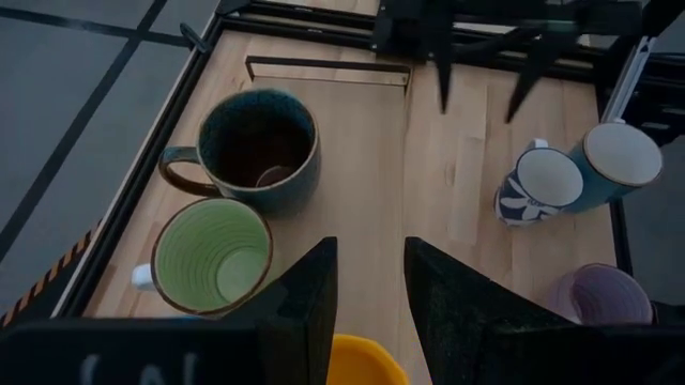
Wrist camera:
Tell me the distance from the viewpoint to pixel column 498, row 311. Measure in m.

0.062 m

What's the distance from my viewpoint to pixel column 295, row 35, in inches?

26.9 in

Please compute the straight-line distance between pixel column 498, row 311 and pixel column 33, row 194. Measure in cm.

188.3 cm

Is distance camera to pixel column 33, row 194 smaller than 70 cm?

No

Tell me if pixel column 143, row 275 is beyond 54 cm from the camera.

No

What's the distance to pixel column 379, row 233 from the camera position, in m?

0.367 m

